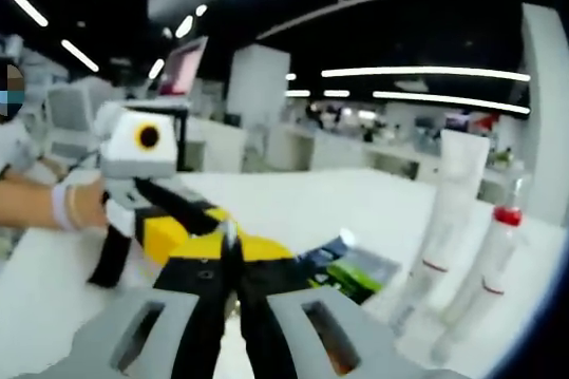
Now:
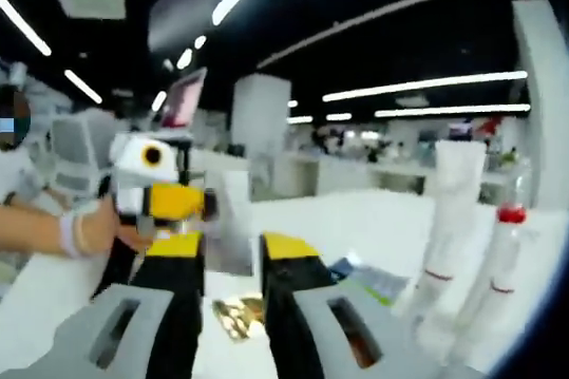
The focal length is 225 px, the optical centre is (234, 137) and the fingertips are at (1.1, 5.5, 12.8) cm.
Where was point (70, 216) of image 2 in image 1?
[63, 188]
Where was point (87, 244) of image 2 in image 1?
[80, 217]
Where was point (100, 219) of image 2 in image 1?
[93, 192]
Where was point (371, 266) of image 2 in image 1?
[364, 248]
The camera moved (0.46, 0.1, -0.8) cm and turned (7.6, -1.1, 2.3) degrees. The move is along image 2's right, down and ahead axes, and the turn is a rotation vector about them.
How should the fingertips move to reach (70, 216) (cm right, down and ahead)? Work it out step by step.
Same point in image 1: (63, 188)
Lens distortion: too large to triangulate
Depth by eye: about 22.6 cm
Right of the camera: about -22.0 cm
Down from the camera: about 10.7 cm
From the fingertips = (right, down, depth) - fingertips = (-22.0, 10.7, 22.6) - (1.1, 5.5, 12.8) = (-23.1, 5.2, 9.8) cm
Would the fingertips close on that exact spot? no
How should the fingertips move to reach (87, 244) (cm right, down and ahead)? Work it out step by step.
Same point in image 1: (80, 217)
Lens distortion: too large to triangulate
Depth by eye: about 21.5 cm
Right of the camera: about -18.7 cm
Down from the camera: about 13.6 cm
From the fingertips = (right, down, depth) - fingertips = (-18.7, 13.6, 21.5) - (1.1, 5.5, 12.8) = (-19.8, 8.1, 8.7) cm
Would the fingertips close on that exact spot? no
